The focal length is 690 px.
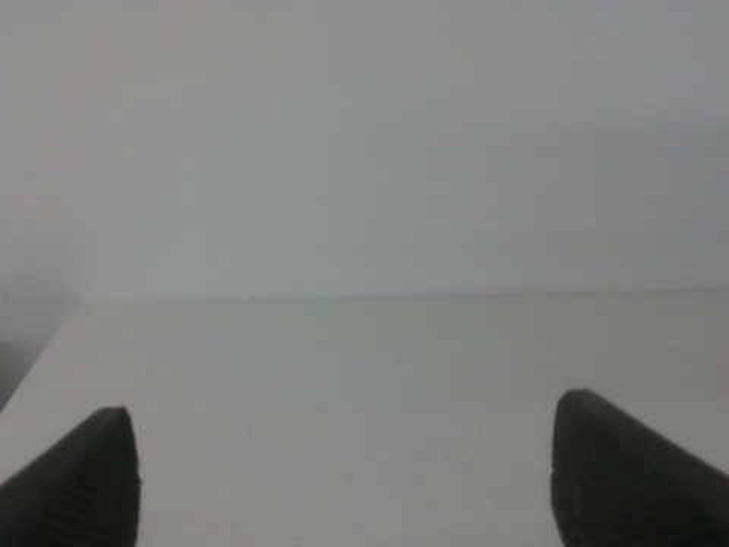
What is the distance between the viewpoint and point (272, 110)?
1.940 feet

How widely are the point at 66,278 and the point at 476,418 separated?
1.312ft

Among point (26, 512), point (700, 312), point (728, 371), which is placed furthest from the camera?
point (700, 312)

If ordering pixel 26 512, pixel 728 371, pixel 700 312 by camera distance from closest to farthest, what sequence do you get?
pixel 26 512 → pixel 728 371 → pixel 700 312

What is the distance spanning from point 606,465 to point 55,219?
607mm

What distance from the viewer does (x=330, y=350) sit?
0.57m

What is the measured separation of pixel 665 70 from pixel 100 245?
521 mm

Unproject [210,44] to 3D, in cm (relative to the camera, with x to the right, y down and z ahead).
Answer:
(-12.8, -19.0, 56.8)

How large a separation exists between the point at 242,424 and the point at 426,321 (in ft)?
0.70

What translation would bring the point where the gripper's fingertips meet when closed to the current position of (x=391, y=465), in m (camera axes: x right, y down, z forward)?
(0.019, 0.090, 0.316)

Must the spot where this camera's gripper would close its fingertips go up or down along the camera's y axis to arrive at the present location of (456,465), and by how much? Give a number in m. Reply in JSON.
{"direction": "down", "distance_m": 0.089}

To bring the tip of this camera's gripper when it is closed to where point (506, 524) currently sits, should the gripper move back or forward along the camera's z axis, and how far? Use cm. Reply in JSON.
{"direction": "forward", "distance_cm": 27.0}

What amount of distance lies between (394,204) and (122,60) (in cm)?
26.4

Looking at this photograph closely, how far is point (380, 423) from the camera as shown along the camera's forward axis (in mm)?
477

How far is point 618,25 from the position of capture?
0.59 m

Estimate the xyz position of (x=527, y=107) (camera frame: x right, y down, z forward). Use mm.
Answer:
(141, -144, 607)

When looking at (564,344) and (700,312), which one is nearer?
(564,344)

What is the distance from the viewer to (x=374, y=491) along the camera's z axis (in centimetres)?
41.3

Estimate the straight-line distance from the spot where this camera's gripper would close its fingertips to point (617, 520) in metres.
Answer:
0.04

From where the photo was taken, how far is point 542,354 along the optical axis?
0.57 m

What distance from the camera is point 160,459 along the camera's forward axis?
43.6cm

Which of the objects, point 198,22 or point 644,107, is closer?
point 198,22

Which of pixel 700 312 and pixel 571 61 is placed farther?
pixel 700 312

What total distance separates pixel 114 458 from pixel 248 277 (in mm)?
547

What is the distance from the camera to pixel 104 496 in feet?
0.33

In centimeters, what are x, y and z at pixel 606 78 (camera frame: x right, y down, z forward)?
(20.7, -16.7, 60.4)

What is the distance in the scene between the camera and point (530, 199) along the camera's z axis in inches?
25.19
